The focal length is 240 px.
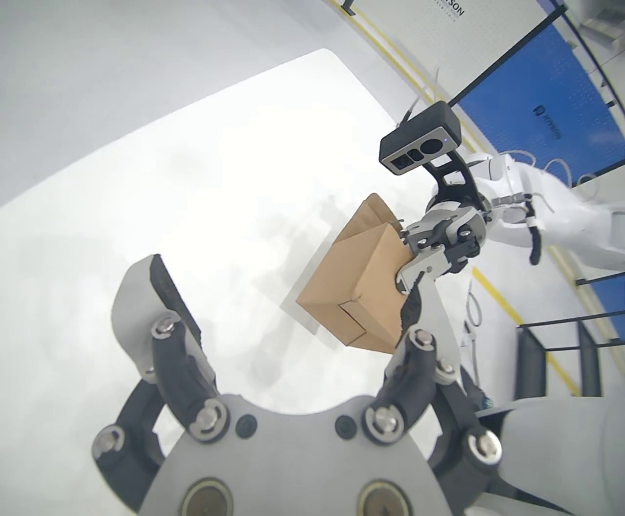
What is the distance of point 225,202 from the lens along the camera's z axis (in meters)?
0.28

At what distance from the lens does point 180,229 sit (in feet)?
0.82

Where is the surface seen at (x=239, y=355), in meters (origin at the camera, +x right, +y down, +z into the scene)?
(-0.061, 0.097, 0.241)

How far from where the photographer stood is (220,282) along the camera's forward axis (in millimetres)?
255

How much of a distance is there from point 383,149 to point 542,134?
123.08 inches

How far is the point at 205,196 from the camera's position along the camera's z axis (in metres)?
0.27

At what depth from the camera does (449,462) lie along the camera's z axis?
61mm

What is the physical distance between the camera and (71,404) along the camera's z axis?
166mm

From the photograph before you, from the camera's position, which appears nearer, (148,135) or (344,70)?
(148,135)

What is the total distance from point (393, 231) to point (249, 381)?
0.668 feet

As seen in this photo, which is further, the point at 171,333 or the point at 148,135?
the point at 148,135

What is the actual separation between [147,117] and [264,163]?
3.094 feet

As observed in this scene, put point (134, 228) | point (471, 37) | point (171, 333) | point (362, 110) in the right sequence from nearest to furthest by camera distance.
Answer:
point (171, 333) < point (134, 228) < point (362, 110) < point (471, 37)

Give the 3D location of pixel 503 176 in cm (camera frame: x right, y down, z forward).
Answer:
(23.9, -10.0, 26.1)

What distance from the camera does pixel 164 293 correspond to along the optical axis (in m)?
0.09

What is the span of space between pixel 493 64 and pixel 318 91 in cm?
272.2

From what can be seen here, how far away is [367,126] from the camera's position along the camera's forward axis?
49.2cm

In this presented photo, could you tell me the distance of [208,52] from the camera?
1190mm

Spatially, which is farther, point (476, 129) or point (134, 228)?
point (476, 129)

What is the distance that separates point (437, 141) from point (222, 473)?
9.98 inches

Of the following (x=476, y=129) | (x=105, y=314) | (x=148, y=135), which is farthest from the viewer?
(x=476, y=129)

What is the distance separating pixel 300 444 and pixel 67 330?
0.750ft

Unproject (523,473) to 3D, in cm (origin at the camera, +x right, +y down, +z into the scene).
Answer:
(39.3, 36.9, 35.4)
